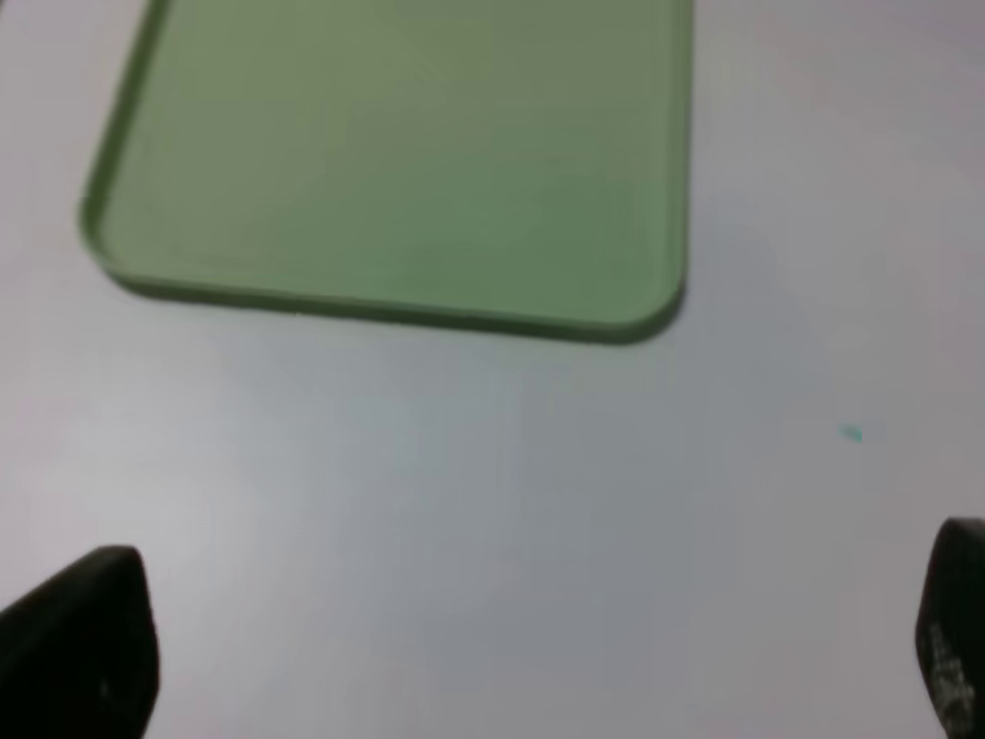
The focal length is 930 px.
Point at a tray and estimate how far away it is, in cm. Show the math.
Location: (402, 171)
Endpoints: (99, 157), (686, 172)
Apparent size = sqrt((686 - 99)^2 + (172 - 157)^2) = 587 px
Actual size ≈ 26.8 cm
Distance = focal length * actual size / apparent size = 930 * 26.8 / 587 = 42.5 cm
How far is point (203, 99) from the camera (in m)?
0.442
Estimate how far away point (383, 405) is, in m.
0.389
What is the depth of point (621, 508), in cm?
37.8
